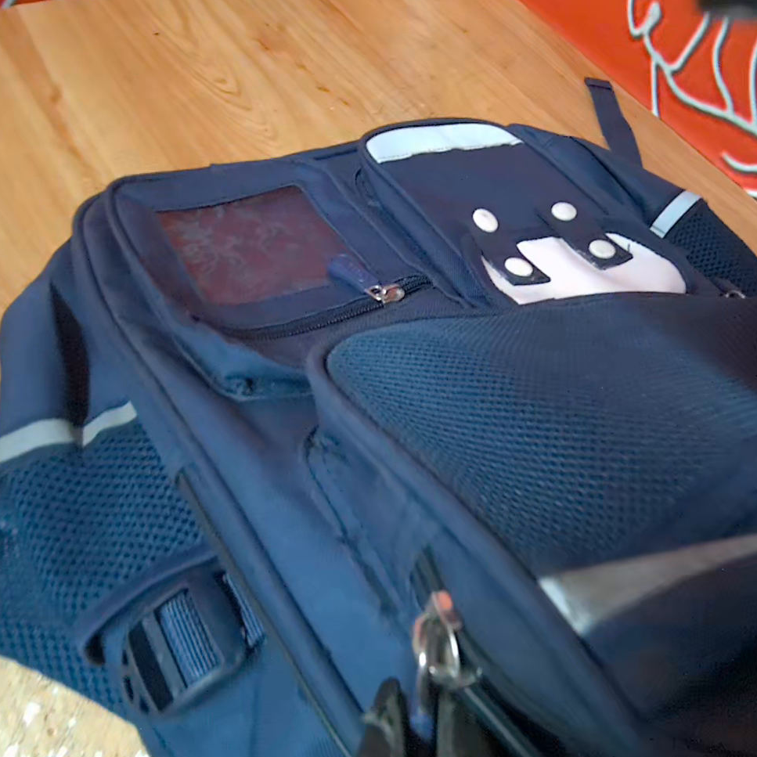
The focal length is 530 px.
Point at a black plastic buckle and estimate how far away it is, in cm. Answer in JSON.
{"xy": [166, 683], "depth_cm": 17.8}
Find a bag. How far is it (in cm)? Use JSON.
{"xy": [296, 491], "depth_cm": 16.1}
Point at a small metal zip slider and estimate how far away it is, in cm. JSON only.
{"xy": [348, 269], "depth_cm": 28.1}
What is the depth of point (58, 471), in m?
0.211
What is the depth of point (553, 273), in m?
0.291
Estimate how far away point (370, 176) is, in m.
0.327
